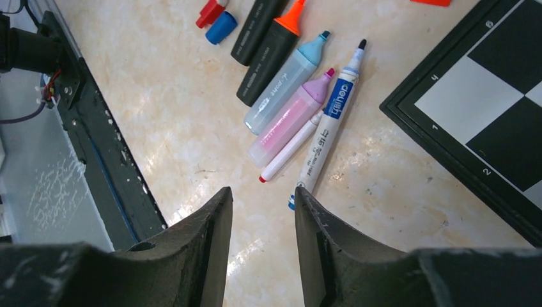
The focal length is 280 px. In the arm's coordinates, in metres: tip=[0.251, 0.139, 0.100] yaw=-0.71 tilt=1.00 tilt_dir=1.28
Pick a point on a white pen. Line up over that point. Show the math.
White pen: at (343, 89)
Going straight down, the gripper lands at: (323, 182)
Gap right in the image ≈ 0.021 m
Gap up in the image ≈ 0.069 m
Image right, in the arm's axes = (cos(yaw), sin(yaw)) = (cos(-0.71), sin(-0.71)) = (0.758, -0.652)
Image up, in the arm's axes = (-sin(yaw), cos(yaw)) = (0.652, 0.758)
Move = gap right * image right + gap up * image up = 0.021 * (0.758, -0.652) + 0.069 * (0.652, 0.758) = (0.061, 0.039) m
Goal = tip + move = (0.251, 0.139) + (0.061, 0.039) = (0.312, 0.178) m
Length of the move = sqrt(0.061^2 + 0.039^2) = 0.072 m
Lined up before the move (within 0.02 m)? 0.072 >= 0.02, so no
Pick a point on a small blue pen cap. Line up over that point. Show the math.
Small blue pen cap: at (224, 25)
Going straight down, the gripper lands at: (323, 182)
Gap right in the image ≈ -0.095 m
Gap up in the image ≈ 0.146 m
Image right, in the arm's axes = (cos(yaw), sin(yaw)) = (cos(-0.71), sin(-0.71)) = (0.758, -0.652)
Image up, in the arm's axes = (-sin(yaw), cos(yaw)) = (0.652, 0.758)
Move = gap right * image right + gap up * image up = -0.095 * (0.758, -0.652) + 0.146 * (0.652, 0.758) = (0.023, 0.173) m
Goal = tip + move = (0.251, 0.139) + (0.023, 0.173) = (0.274, 0.312) m
Length of the move = sqrt(0.023^2 + 0.173^2) = 0.175 m
Lined up before the move (within 0.02 m)? 0.175 >= 0.02, so no
